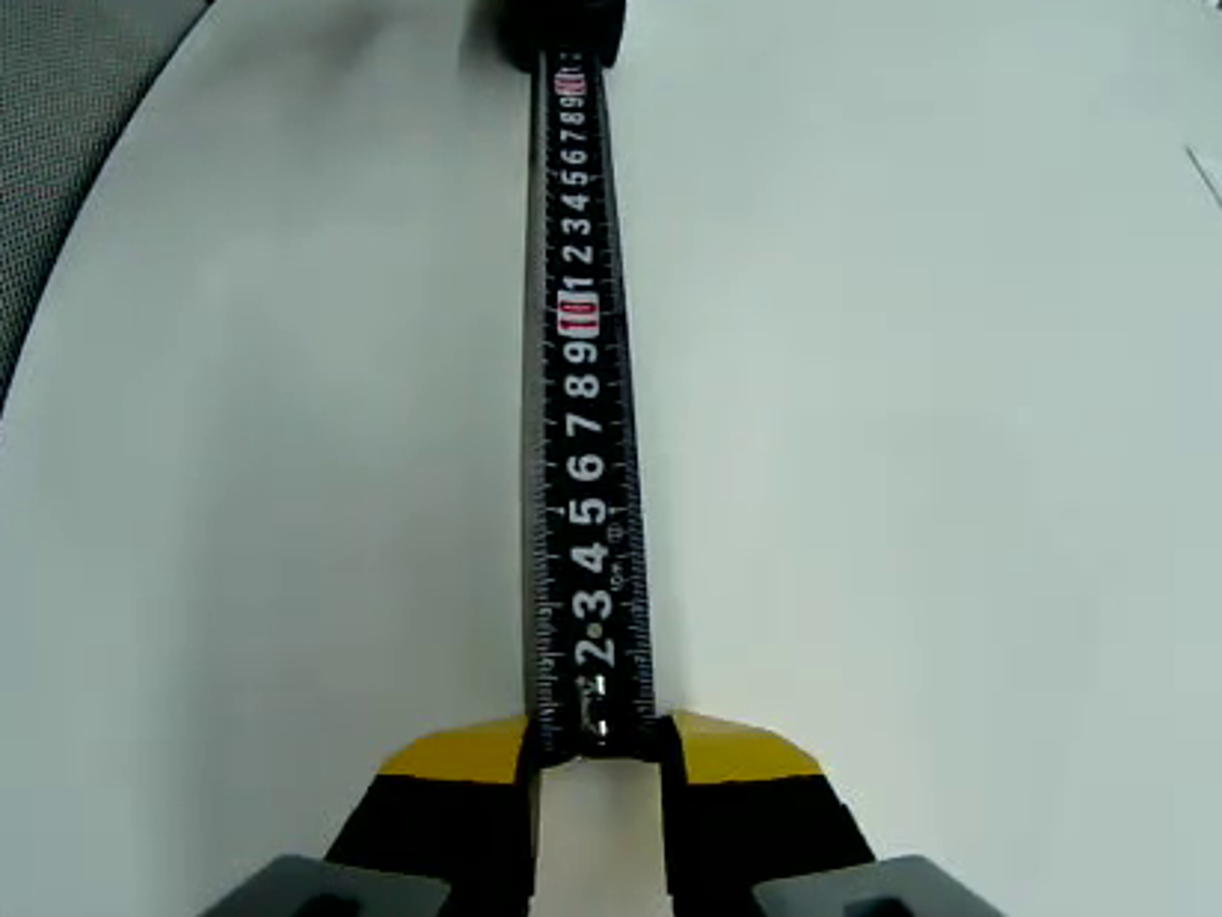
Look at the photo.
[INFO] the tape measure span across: 22 millimeters
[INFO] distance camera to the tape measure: 114 millimeters
